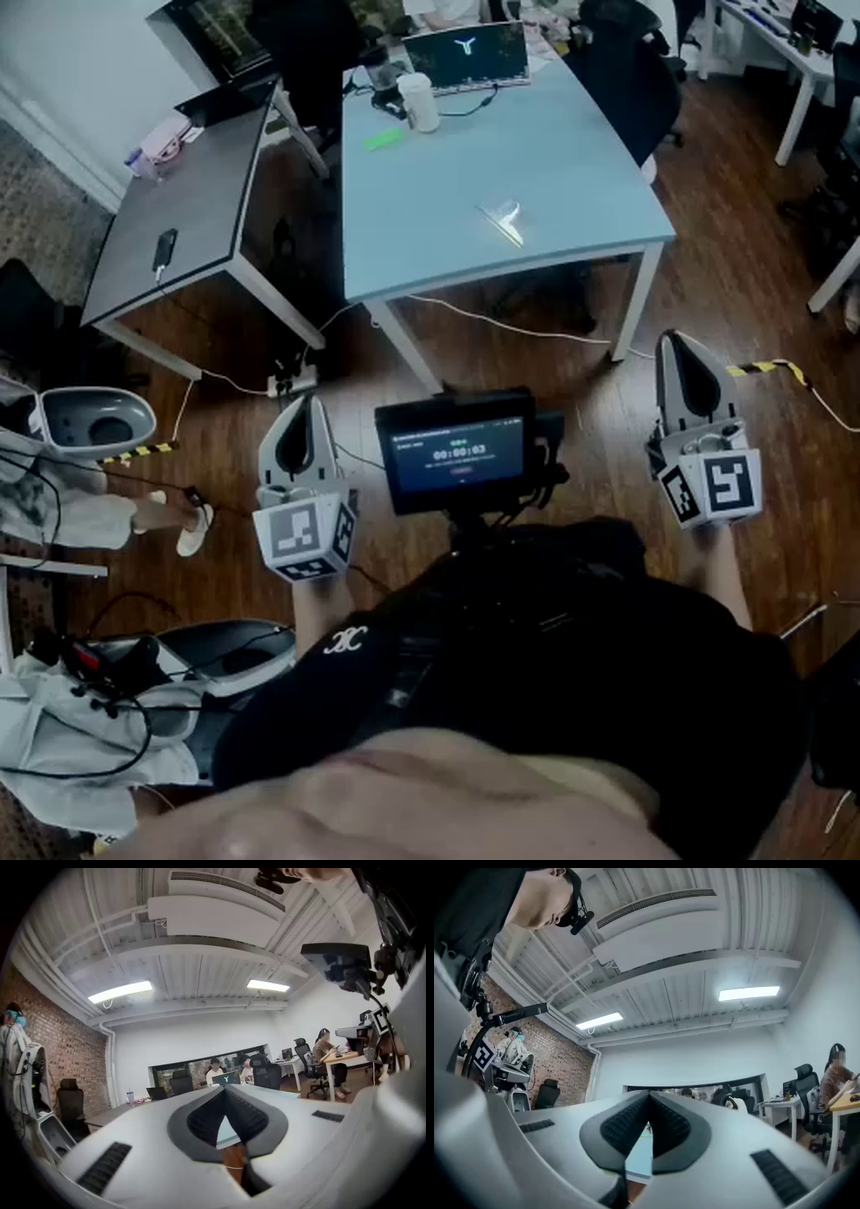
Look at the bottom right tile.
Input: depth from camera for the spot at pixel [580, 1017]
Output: 2.48 meters
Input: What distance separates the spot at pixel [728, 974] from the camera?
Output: 1.37 meters
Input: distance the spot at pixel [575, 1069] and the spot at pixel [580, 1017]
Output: 1.37 meters
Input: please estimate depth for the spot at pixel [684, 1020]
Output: 2.29 meters
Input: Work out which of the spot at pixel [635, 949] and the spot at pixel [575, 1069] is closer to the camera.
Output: the spot at pixel [635, 949]
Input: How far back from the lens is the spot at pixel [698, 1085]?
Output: 2.09 meters
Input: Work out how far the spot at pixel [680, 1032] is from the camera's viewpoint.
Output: 2.20 meters
